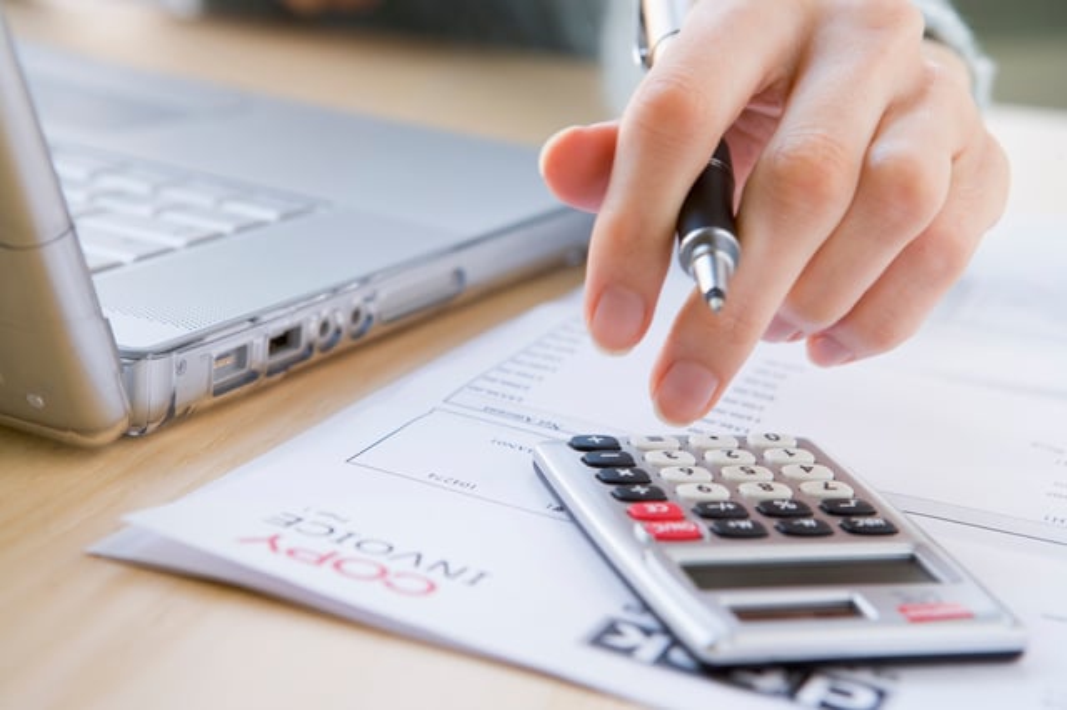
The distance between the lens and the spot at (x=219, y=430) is 48.6 centimeters.
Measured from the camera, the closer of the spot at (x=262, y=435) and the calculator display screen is the calculator display screen.
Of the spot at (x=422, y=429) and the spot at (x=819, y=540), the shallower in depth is the spot at (x=819, y=540).
